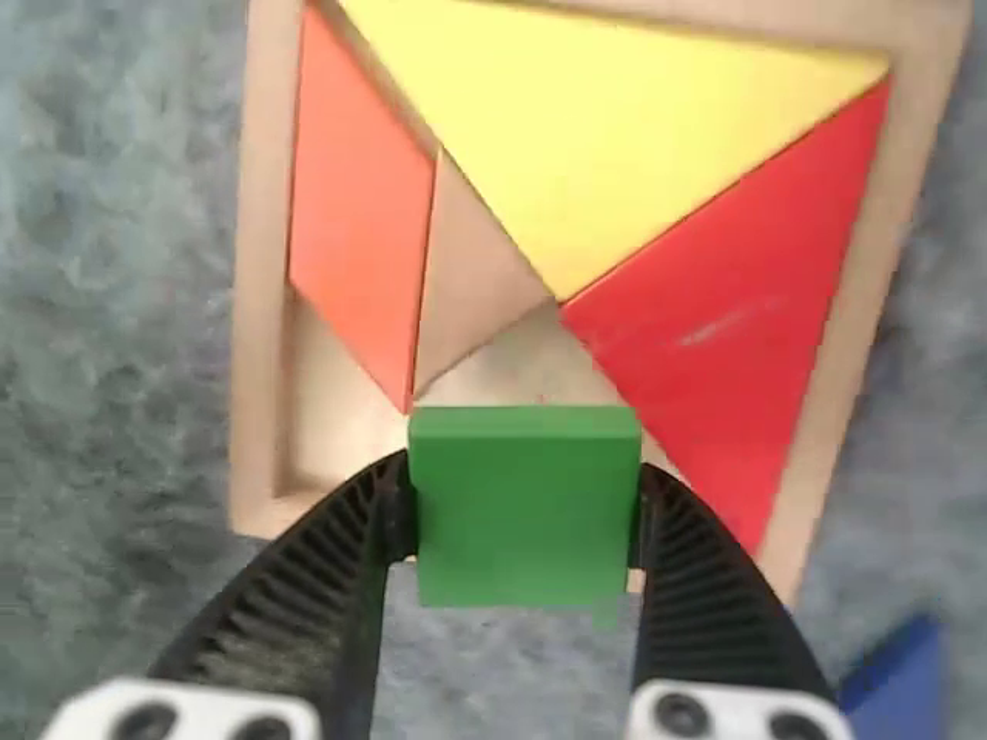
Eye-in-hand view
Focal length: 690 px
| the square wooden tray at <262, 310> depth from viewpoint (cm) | 14.0 |
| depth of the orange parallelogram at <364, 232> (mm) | 133 |
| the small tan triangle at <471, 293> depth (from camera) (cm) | 13.6 |
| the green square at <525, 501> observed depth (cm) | 11.7 |
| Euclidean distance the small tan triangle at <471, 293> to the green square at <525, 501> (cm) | 4.3 |
